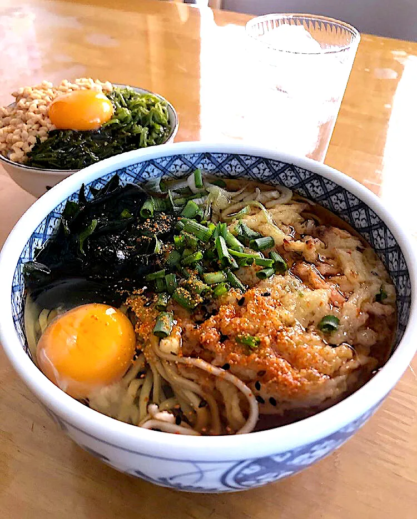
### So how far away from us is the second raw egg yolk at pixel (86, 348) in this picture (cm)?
32.3

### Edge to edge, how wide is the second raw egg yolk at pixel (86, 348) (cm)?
4.3

